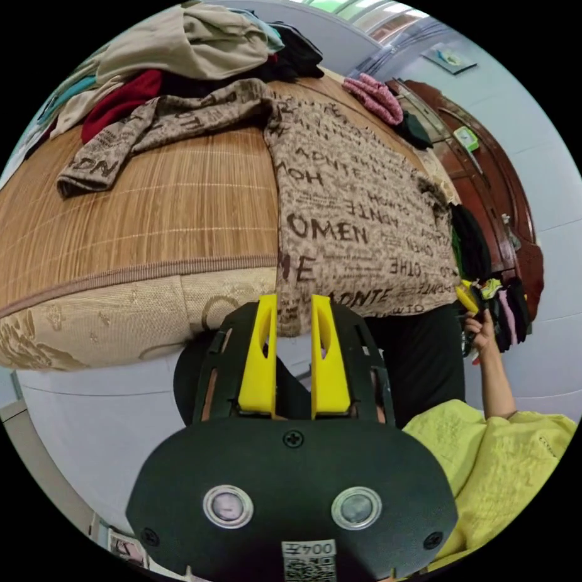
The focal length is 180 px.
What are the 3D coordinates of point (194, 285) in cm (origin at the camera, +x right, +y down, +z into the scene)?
(-12.2, -0.8, 20.5)

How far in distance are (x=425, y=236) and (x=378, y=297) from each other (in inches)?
14.70

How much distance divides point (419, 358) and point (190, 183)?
68.6 cm

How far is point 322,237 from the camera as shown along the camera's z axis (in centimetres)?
29.3

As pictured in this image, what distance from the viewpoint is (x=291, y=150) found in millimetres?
300

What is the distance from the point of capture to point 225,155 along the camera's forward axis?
0.830ft

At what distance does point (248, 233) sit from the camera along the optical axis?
24.2 cm

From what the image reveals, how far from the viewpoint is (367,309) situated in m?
0.378

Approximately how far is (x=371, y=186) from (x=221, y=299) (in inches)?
18.70

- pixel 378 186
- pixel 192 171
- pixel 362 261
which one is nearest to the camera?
pixel 192 171

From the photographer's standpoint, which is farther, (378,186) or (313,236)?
(378,186)

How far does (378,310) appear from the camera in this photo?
0.411 meters

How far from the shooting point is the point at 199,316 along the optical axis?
21.4 centimetres

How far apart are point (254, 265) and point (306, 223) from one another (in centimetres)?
12.0

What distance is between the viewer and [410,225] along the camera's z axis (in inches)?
18.49

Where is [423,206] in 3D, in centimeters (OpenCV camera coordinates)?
(55.0, -36.3, 57.1)

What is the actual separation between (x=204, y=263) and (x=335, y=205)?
26.5 cm

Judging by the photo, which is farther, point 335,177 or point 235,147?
point 335,177

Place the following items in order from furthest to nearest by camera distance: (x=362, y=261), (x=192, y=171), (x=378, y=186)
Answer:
(x=378, y=186)
(x=362, y=261)
(x=192, y=171)

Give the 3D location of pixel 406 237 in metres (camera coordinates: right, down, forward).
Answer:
(0.328, -0.157, 0.432)

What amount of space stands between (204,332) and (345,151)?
57.4cm

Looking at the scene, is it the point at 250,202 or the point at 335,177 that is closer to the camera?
the point at 250,202

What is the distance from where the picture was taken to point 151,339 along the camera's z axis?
201 mm
